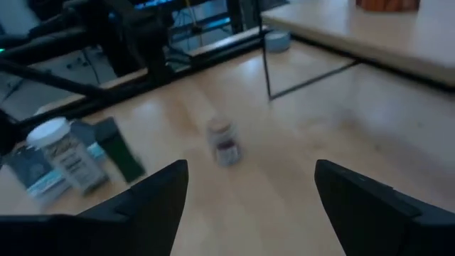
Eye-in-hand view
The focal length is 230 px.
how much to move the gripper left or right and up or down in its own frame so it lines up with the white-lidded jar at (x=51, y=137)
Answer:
left: 23.1 centimeters / down: 5.5 centimeters
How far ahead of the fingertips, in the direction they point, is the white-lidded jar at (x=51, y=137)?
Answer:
16.3 centimeters
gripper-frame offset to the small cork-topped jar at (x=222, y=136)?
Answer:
left: 2.0 centimeters / down: 5.7 centimeters / forward: 17.4 centimeters
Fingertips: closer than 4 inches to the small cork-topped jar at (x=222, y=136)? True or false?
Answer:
false
